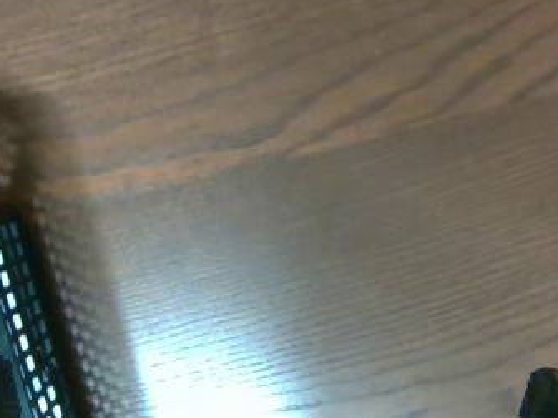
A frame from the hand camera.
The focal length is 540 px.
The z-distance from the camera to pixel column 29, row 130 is 335mm.
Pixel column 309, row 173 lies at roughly 341mm from the camera.
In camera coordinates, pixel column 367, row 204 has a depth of 344mm.
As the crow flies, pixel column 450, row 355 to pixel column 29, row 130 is 307mm.
